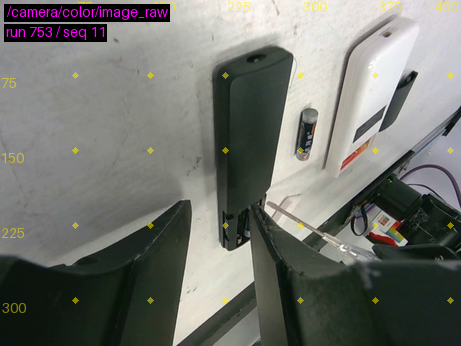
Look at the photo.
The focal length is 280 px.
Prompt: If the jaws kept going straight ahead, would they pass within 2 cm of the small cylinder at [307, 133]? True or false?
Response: false

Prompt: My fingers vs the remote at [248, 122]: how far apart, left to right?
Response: 1.4 cm to the right, roughly.

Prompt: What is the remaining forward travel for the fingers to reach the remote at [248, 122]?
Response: The remote at [248, 122]: 2.1 cm.

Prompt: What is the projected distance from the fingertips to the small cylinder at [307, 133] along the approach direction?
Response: About 6.0 cm along the axis.

